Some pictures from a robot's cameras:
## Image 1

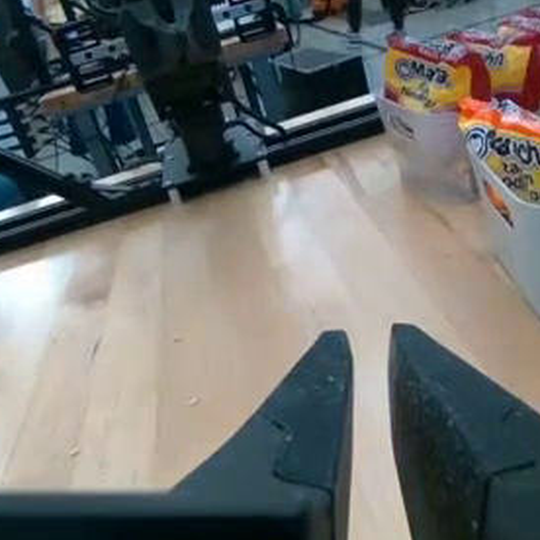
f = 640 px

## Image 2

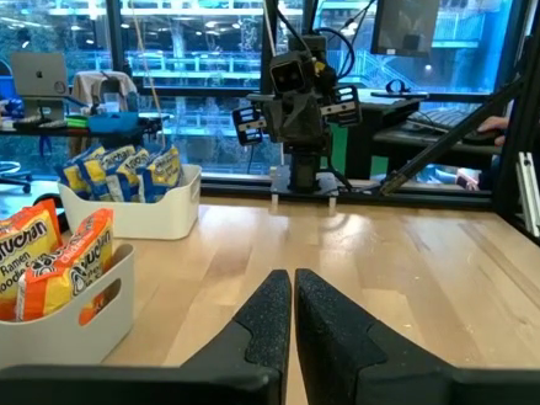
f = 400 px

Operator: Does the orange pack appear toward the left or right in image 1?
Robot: right
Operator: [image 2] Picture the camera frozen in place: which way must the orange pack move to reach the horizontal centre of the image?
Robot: right
